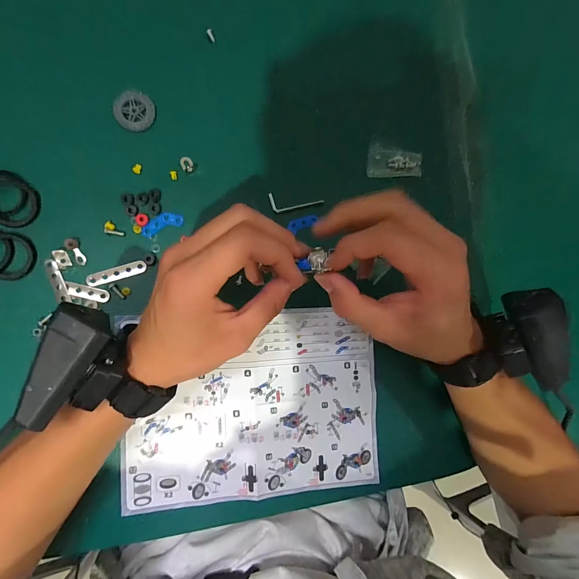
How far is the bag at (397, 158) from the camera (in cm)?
31.9
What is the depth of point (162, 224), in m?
0.278
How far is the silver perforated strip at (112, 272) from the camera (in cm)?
27.4
